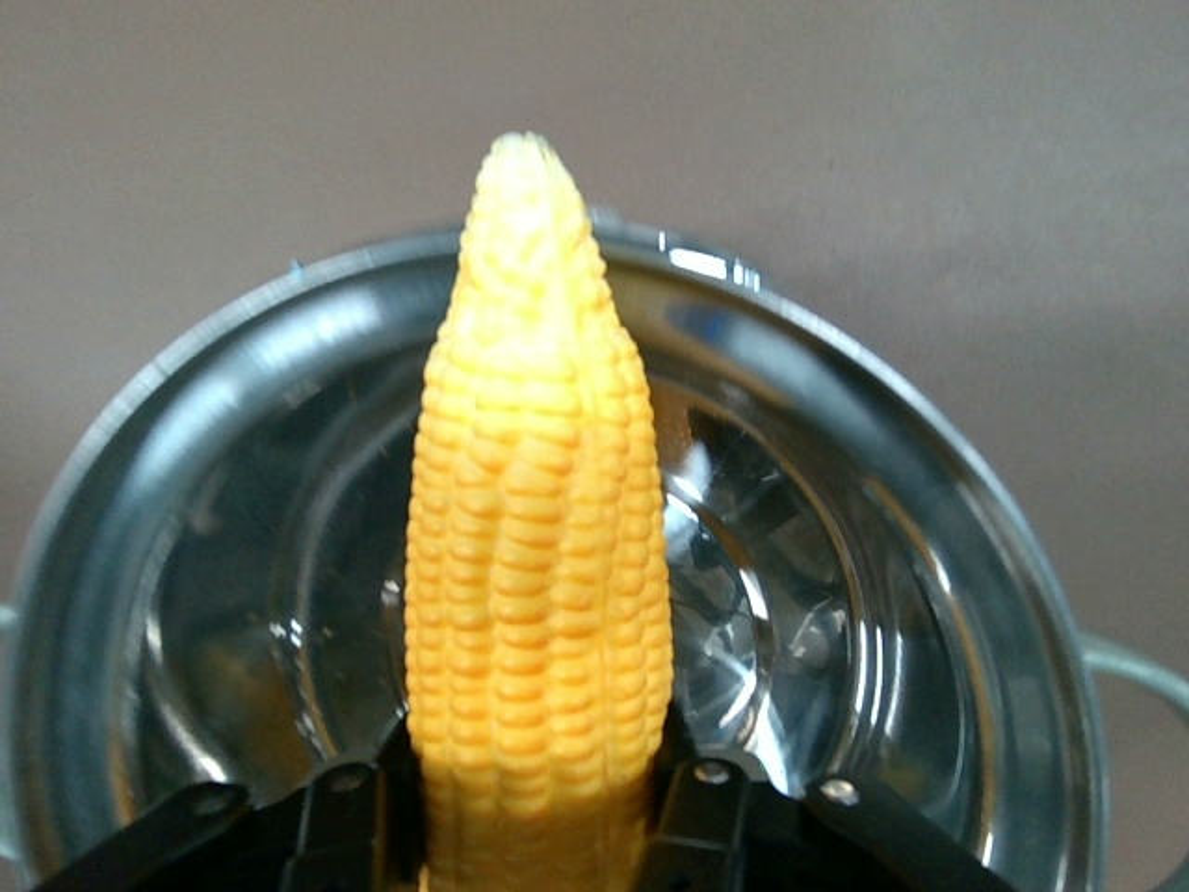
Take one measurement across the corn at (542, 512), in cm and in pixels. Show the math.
True span ≈ 4.1 cm
Edge pixels: (411, 512), (660, 512)
Apparent span = 660 − 411 = 249 px
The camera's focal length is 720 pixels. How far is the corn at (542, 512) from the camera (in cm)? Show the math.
Depth = focal length × true span ÷ apparent span = 720 × 4.1 ÷ 249 = 11.9 cm
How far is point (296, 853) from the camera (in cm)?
9.1
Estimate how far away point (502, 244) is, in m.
0.110
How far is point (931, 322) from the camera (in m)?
0.261
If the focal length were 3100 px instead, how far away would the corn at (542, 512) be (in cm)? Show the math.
Depth = focal length × true span ÷ apparent span = 3100 × 4.1 ÷ 249 = 51.0 cm
